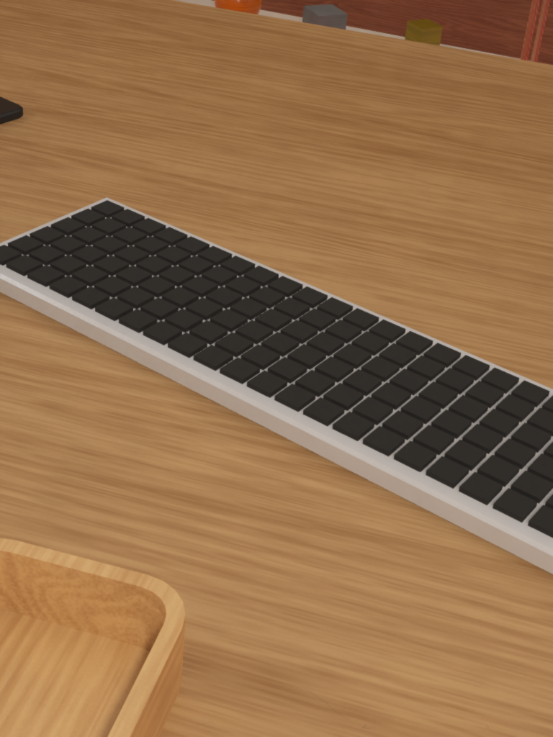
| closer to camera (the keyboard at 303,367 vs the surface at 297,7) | keyboard at 303,367 |
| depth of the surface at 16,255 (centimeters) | 72.9 |
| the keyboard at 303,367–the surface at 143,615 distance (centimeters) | 21.4 |
